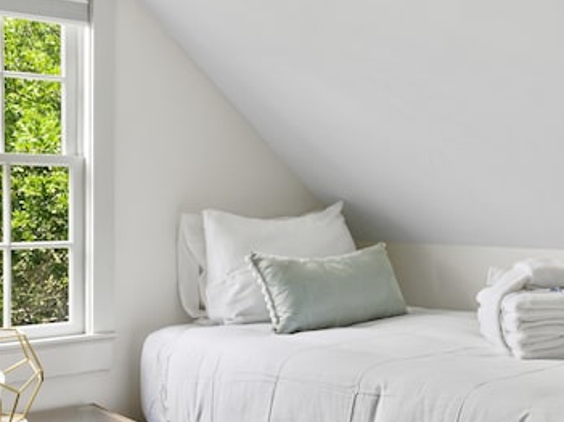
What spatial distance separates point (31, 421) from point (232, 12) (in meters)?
1.59

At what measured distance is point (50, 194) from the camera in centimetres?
306

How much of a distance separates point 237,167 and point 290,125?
320mm

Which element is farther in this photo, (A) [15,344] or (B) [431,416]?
(A) [15,344]

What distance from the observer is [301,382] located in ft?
7.56

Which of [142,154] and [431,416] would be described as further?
[142,154]

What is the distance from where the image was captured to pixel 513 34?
224 cm

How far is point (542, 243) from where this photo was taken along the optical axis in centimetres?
300

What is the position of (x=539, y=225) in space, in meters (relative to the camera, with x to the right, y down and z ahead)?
(0.95, 0.05, 2.92)

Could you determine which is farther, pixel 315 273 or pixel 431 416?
pixel 315 273

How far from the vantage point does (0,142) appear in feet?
9.66

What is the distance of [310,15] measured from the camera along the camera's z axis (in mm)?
2656

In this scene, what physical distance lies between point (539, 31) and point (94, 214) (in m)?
1.74

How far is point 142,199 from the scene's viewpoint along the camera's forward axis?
3.19m

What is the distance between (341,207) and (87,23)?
1334 mm

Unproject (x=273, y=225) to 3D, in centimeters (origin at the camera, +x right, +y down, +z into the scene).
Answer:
(-3, 6, 329)

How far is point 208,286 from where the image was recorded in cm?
319

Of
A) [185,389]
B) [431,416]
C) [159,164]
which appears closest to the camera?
[431,416]

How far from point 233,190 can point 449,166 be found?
99 cm

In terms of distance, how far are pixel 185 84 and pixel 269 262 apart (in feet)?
3.00

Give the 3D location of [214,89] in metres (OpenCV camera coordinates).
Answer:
(-0.29, -0.52, 3.41)

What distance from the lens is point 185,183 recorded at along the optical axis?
332 centimetres

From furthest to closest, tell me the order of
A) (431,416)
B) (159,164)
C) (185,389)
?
(159,164), (185,389), (431,416)
